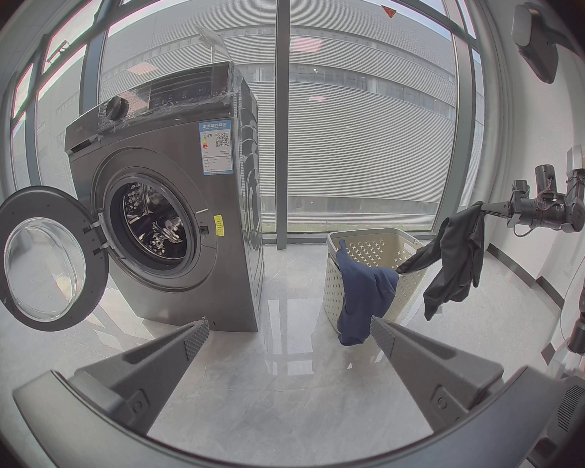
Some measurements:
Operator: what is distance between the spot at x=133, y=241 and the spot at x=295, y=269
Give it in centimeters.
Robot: ~81.1 centimeters.
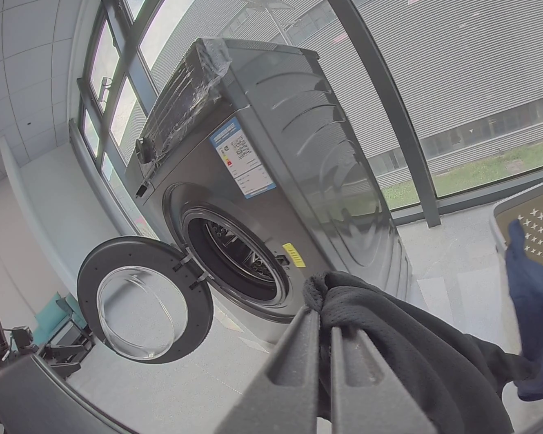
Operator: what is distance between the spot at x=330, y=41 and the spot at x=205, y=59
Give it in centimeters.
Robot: ~78.4 centimeters.
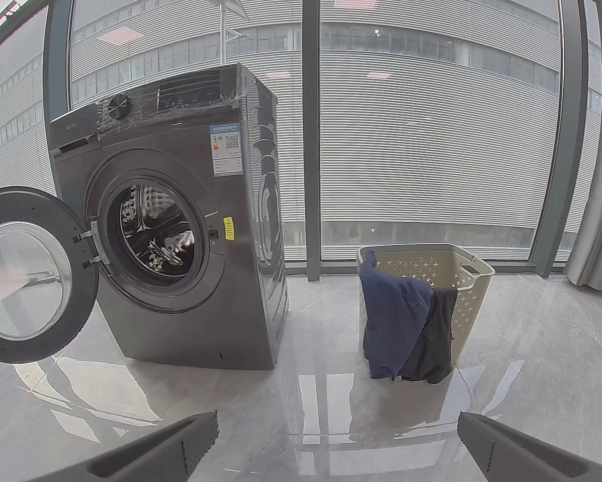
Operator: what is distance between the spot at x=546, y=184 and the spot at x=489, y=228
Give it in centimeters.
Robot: ~50.0 centimeters.
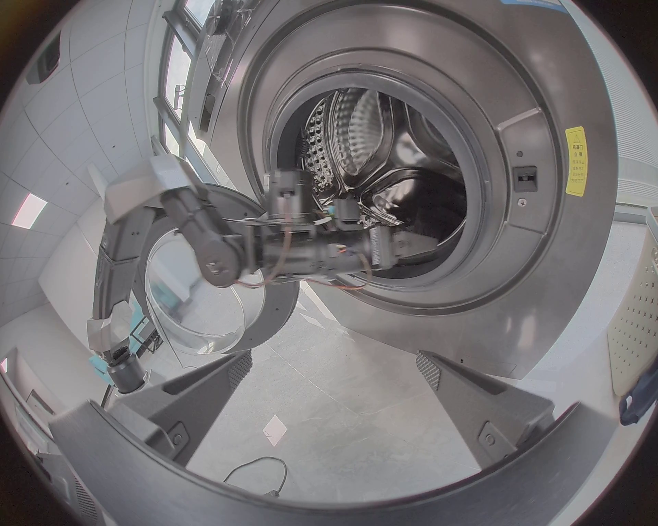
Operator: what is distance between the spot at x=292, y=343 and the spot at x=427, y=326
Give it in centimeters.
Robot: ~59.5 centimeters.
